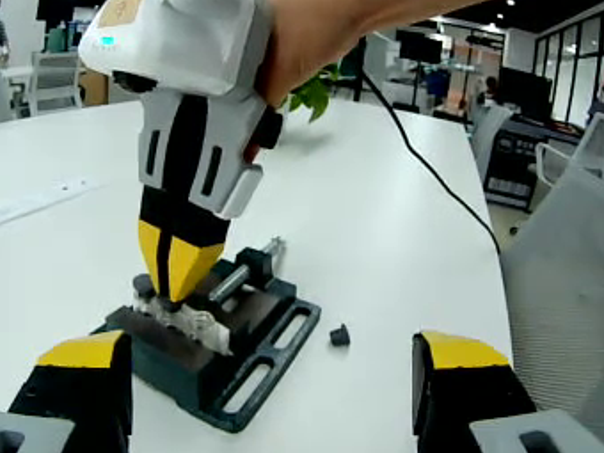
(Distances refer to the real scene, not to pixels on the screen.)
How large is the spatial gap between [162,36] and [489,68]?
6.529 metres

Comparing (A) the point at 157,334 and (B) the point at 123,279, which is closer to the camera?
(A) the point at 157,334

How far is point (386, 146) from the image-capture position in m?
1.052

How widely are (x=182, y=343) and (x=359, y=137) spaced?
0.984 meters

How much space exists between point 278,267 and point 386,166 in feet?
1.721

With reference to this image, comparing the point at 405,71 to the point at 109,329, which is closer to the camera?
the point at 109,329

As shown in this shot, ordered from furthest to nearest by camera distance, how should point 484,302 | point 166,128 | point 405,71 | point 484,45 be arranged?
point 484,45, point 405,71, point 484,302, point 166,128

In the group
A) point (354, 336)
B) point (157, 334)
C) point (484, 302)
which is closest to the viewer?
point (157, 334)

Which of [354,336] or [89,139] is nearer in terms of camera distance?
[354,336]

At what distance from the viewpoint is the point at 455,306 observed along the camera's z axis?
374 mm

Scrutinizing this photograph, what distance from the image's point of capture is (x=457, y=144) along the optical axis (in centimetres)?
117.8

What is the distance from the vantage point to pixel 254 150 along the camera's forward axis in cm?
19.7

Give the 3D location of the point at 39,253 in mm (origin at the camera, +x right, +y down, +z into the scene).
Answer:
(-284, 38, 338)

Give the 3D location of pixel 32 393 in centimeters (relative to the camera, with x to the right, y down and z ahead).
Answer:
(-6.3, 4.3, 6.7)

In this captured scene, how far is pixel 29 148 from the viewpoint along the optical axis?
24.93 inches

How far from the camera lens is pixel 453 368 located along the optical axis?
0.089m

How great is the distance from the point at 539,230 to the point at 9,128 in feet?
3.815

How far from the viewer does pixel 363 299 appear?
1.222ft

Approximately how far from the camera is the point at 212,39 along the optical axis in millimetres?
144

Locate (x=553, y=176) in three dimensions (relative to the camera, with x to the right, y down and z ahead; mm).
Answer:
(1654, -263, 2045)

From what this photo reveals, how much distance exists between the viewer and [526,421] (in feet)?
0.200

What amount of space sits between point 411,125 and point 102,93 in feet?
14.416

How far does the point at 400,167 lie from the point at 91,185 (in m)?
0.655
